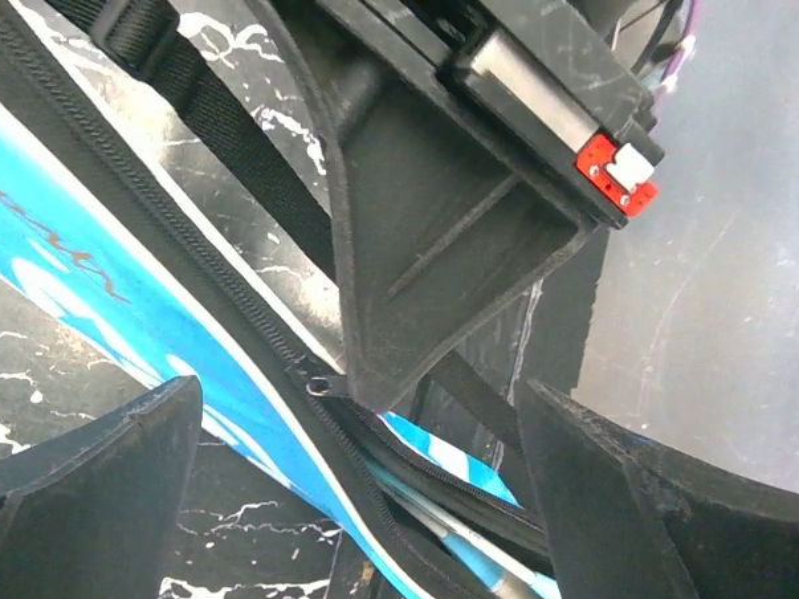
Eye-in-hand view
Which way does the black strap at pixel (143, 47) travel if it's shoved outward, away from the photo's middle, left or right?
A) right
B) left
B) left
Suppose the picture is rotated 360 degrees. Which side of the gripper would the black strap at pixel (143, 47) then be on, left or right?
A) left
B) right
A) left
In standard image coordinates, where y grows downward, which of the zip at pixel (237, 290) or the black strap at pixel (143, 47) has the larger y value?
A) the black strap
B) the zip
B) the zip
